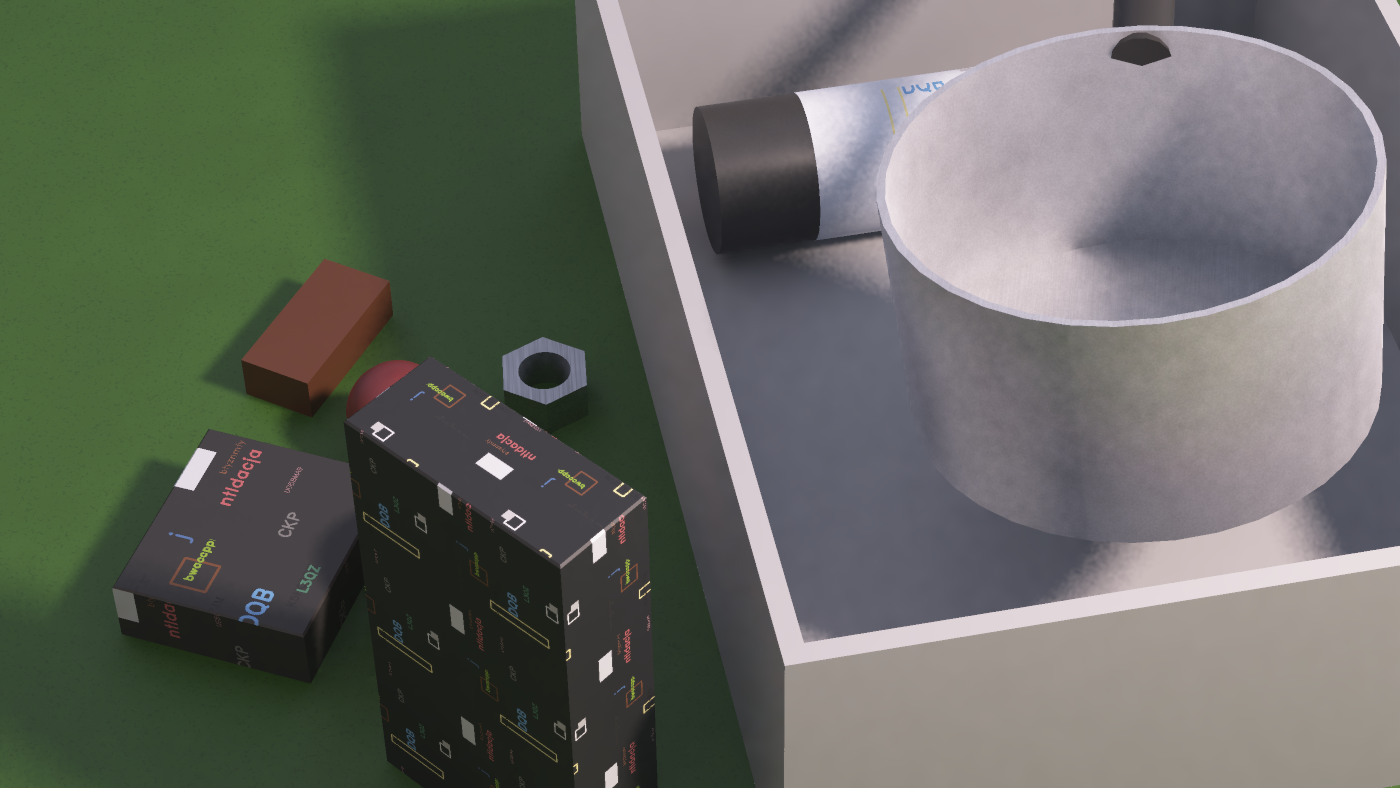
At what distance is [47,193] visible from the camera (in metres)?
1.411

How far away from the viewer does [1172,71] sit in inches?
47.43

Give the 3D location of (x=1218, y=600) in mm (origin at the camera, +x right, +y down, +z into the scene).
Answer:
(167, 67, 1092)

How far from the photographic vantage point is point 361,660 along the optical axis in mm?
1232

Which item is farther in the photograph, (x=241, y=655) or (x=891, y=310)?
(x=891, y=310)

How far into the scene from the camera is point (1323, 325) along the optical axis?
3.601ft

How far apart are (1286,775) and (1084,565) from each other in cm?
12.6

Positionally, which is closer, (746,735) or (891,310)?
(746,735)

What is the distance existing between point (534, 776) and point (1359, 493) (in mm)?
353

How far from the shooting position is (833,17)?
1.404 m

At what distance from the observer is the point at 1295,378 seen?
1.102m

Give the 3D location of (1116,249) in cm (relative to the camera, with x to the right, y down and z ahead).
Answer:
(15.4, -5.3, 125.1)

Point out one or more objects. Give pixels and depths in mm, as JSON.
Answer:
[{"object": "block", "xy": [317, 337], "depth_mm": 1322}, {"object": "box", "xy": [248, 559], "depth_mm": 1230}]

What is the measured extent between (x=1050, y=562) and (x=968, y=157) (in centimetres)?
15.8

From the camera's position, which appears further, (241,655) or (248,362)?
(248,362)

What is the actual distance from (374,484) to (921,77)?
14.71 inches

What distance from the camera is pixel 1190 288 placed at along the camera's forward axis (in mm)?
1227

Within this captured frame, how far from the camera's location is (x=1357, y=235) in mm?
1092
